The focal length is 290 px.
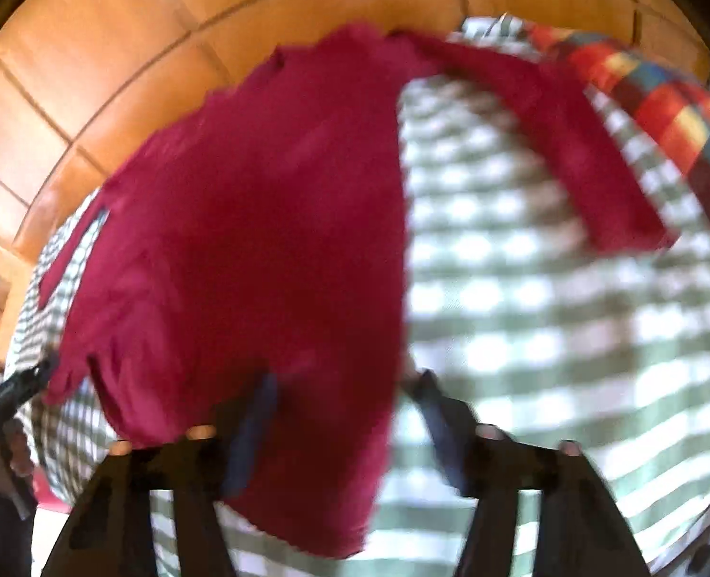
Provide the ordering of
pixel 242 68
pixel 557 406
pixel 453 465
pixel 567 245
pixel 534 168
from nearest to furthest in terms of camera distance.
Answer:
pixel 453 465
pixel 557 406
pixel 567 245
pixel 534 168
pixel 242 68

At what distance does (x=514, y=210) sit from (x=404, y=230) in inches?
3.04

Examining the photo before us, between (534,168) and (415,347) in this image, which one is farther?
(534,168)

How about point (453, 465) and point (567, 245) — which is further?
point (567, 245)

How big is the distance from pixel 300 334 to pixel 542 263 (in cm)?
14.7

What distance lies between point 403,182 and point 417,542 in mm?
220

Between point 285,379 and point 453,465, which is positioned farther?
point 285,379

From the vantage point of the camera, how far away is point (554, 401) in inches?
4.52

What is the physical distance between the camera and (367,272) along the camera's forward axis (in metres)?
0.170

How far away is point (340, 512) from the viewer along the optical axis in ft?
0.344

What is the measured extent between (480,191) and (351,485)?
0.193 m

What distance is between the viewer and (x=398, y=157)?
0.688ft

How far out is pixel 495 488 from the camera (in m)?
0.053

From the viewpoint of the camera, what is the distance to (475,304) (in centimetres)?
15.2

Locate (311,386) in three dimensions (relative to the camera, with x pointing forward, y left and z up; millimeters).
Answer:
(140, 22, -48)

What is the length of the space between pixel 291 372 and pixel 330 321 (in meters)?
0.035

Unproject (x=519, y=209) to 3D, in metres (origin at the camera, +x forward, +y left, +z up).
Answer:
(0.169, -0.109, 0.053)

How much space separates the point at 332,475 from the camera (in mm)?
114

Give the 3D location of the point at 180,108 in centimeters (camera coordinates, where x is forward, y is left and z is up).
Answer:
(39.9, 31.8, 34.0)

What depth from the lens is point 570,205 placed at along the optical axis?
154 millimetres

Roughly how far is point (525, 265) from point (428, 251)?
0.060 m

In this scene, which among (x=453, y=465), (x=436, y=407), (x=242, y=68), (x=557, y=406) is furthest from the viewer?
(x=242, y=68)

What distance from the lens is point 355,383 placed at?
5.53 inches
